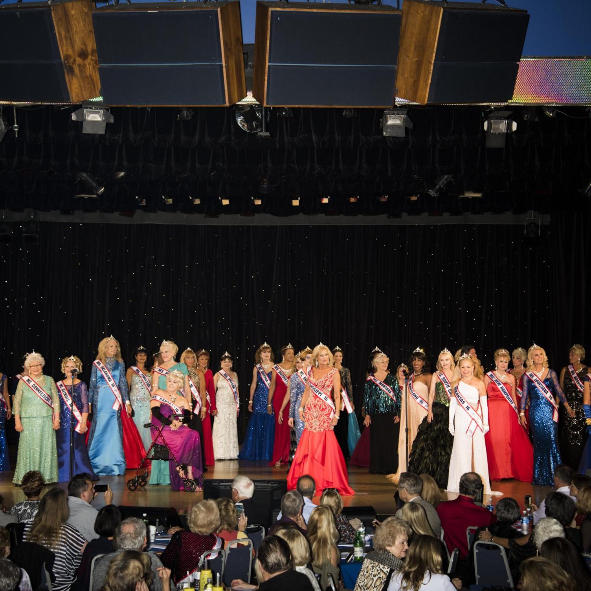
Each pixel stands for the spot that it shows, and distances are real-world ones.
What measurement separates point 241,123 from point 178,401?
120 inches

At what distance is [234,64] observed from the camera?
574cm

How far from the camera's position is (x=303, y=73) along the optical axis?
18.1ft

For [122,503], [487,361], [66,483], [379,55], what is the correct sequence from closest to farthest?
[379,55] < [122,503] < [66,483] < [487,361]

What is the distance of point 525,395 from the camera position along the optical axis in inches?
372

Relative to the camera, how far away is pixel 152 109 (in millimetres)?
7805

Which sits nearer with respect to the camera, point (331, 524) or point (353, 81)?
point (331, 524)

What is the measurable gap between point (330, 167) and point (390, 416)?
340cm

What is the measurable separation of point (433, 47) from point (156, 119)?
10.9 feet

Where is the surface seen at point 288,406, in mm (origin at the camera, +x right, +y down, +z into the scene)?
(-101, 1535, 10898)

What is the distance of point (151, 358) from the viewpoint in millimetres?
13094

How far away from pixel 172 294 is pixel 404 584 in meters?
10.8

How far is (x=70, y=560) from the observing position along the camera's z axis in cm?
452

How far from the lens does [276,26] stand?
523cm

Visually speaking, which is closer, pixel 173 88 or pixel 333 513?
pixel 333 513

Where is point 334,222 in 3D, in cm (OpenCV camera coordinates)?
(69, -131, 1407)

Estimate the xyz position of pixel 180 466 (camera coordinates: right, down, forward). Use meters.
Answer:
(-1.21, 1.80, 8.27)

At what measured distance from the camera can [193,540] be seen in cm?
433

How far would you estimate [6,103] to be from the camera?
621 cm

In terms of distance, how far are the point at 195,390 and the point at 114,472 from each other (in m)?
1.41

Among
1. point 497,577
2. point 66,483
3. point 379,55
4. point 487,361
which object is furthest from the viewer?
point 487,361

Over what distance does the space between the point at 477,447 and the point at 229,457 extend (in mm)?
4094

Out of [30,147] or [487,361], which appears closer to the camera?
[30,147]
